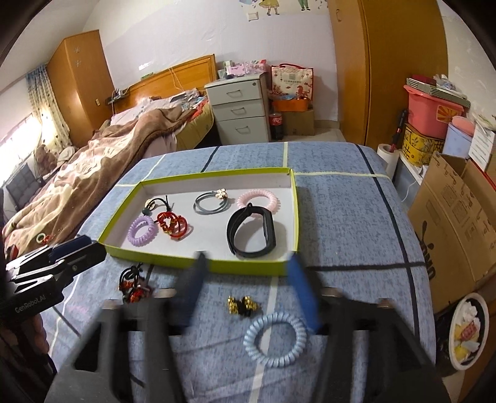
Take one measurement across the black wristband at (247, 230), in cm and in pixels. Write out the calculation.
Physical span ≈ 5.3 cm
Edge pixels: (227, 233), (274, 227)
Span in the image = √((274 − 227)² + (233 − 227)²) = 47 px
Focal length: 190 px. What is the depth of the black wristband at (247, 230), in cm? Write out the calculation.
Depth = focal length × physical span ÷ span in the image = 190 × 5.3 ÷ 47 = 21.4 cm
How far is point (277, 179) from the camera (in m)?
0.276
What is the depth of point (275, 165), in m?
0.328
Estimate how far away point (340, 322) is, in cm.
5.4
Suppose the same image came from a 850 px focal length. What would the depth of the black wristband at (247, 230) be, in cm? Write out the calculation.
Depth = focal length × physical span ÷ span in the image = 850 × 5.3 ÷ 47 = 95.9 cm
